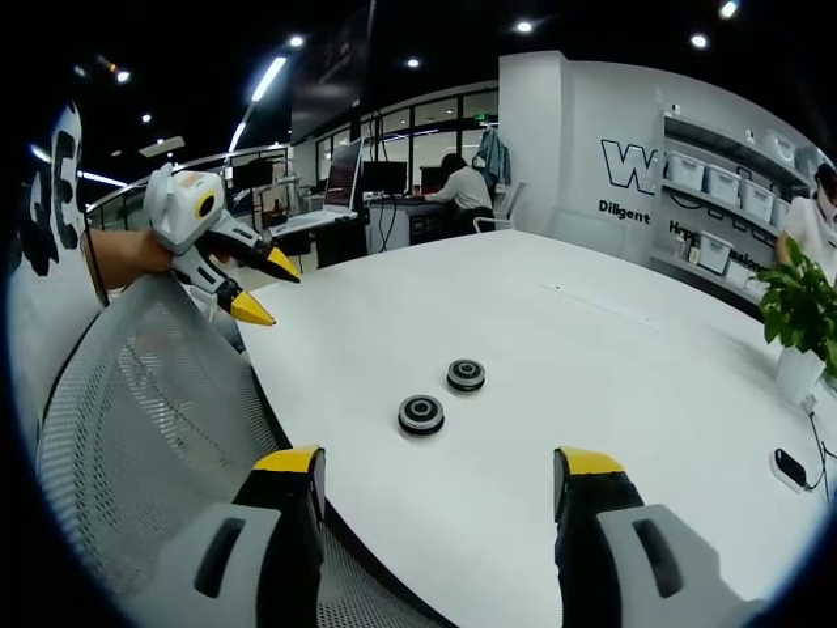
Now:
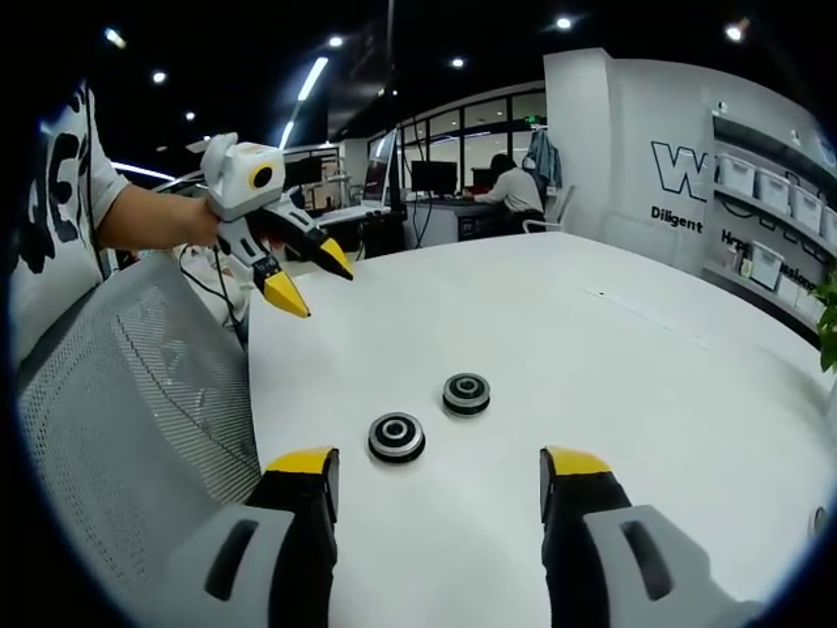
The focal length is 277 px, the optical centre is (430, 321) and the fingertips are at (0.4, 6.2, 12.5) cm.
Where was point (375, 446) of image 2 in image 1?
[405, 421]
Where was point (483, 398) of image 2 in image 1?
[480, 378]
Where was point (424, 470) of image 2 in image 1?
[446, 437]
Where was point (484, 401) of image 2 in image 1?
[481, 380]
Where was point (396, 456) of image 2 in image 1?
[422, 429]
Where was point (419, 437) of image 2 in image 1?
[440, 413]
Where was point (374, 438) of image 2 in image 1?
[404, 415]
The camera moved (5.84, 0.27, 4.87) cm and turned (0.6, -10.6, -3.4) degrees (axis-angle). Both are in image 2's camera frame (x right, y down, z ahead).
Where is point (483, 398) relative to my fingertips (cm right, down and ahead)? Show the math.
Same point in image 1: (480, 378)
Lens distortion: small
With the camera's turn undone = (480, 378) rotated by (-0.6, 10.6, 3.4) degrees = (532, 389)
Shift in x = 532 - 483 = 49 px
Pixels from centre = 532 - 430 = 102 px
Depth = (focal length × move right - pixels from centre × move ahead) / shift = (277 × 5.84 - 102 × 4.87) / 49 = (1617.68 - 496.74) / 49 = 1120.94 / 49 = 22.9 cm
Right of the camera ≈ 4.5 cm
Down from the camera ≈ 6.6 cm
Offset = (right, down, depth) - fingertips = (4.5, 6.6, 22.9) - (0.4, 6.2, 12.5) = (4.1, 0.4, 10.4) cm
Between the fingers? no
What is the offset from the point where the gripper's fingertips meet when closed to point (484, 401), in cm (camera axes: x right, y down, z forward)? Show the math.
Same point in image 1: (481, 380)
Lens distortion: small
With the camera's turn undone = (481, 380) rotated by (-0.6, 10.6, 3.4) degrees = (533, 391)
Shift in x = 533 - 484 = 49 px
Pixels from centre = 533 - 430 = 103 px
Depth = (focal length × move right - pixels from centre × move ahead) / shift = (277 × 5.84 - 103 × 4.87) / 49 = (1617.68 - 501.61) / 49 = 1116.07 / 49 = 22.8 cm
Right of the camera ≈ 4.6 cm
Down from the camera ≈ 6.9 cm
Offset = (right, down, depth) - fingertips = (4.6, 6.9, 22.8) - (0.4, 6.2, 12.5) = (4.2, 0.7, 10.3) cm
Between the fingers? no
